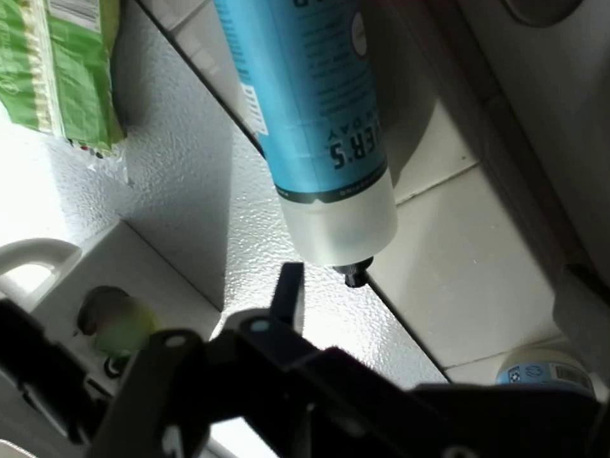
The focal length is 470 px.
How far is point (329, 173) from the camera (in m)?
0.218
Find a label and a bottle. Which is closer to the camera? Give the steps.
Label: pixel (555, 375), depth ~ 31.3 cm
Bottle: pixel (297, 37), depth ~ 18.6 cm
Depths: 18.6 < 31.3
Answer: bottle
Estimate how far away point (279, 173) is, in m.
0.228
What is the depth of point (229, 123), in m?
0.278
